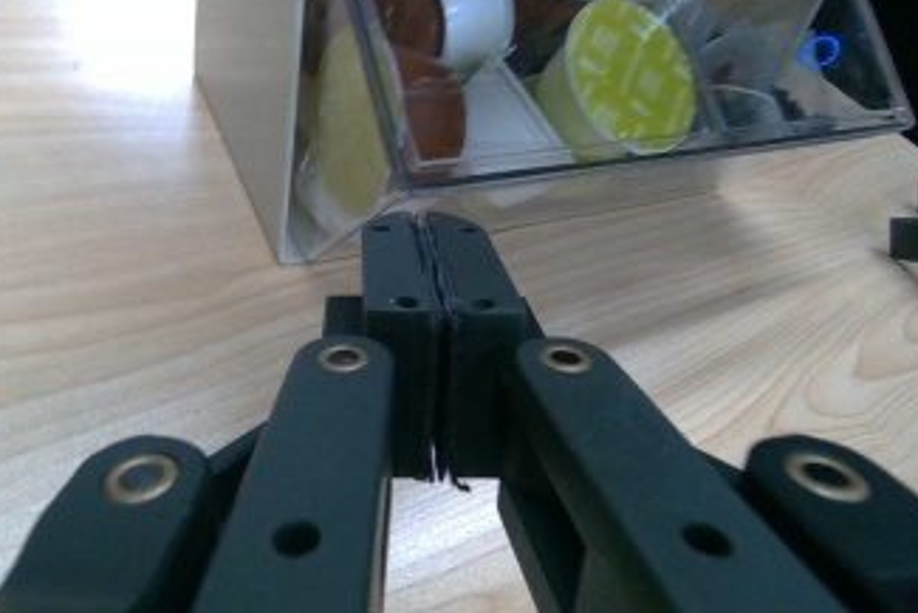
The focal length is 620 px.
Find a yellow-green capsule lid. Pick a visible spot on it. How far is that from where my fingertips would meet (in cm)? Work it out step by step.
Where the fingertips would meet: pixel (433, 285), depth ~ 11.2 cm
Yellow-green capsule lid: pixel (628, 74), depth ~ 19.7 cm
Ahead = object depth - fingertip depth = 19.7 - 11.2 = 8.5 cm
Right of the fingertips ~ 7.1 cm
Down from the fingertips ~ -6.6 cm
Total distance = sqrt(ahead**2 + right**2 + down**2) = sqrt(8.5**2 + 7.1**2 + (-6.6)**2) = 12.9 cm
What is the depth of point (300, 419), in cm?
6.6
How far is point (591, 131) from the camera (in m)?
0.188
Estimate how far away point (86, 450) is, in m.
0.169
